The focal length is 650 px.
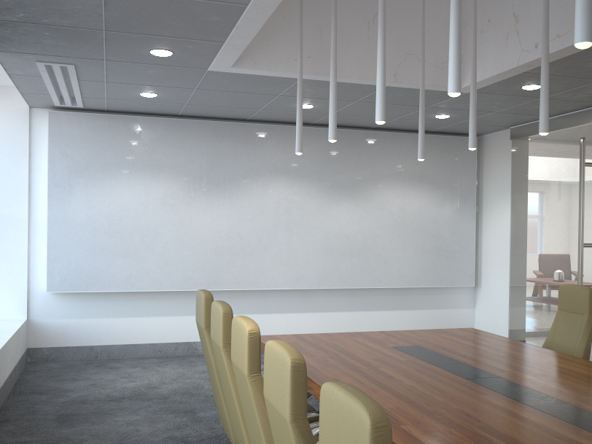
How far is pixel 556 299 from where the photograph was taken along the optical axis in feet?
29.0

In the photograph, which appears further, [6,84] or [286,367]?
[6,84]

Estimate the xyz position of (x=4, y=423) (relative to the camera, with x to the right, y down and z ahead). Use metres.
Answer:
(-2.77, 1.92, 6.17)

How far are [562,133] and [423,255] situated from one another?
2854 mm

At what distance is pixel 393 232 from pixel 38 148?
5369mm

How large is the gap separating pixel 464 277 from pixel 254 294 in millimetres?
3498

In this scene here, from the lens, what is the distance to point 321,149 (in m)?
9.91

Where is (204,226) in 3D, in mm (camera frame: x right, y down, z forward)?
(-1325, 65, 9415)

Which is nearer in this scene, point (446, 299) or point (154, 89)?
point (154, 89)

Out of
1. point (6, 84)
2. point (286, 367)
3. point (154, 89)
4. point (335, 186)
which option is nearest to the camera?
point (286, 367)

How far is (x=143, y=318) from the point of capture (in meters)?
9.37

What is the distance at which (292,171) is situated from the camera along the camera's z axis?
978 cm

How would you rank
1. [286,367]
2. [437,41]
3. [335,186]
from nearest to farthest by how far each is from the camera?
[286,367], [437,41], [335,186]

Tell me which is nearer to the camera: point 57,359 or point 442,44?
point 442,44

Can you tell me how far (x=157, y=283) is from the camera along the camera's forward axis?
9.23 meters

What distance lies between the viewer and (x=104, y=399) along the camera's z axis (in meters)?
7.05

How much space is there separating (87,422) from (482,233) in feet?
23.0

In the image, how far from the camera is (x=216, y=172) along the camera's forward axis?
31.1 feet

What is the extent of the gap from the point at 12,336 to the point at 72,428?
2051 mm

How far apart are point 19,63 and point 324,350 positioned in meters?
4.19

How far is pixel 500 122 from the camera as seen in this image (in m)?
9.53

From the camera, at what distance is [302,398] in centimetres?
251

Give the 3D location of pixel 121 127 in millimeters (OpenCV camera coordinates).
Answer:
(-2432, -1320, 9105)
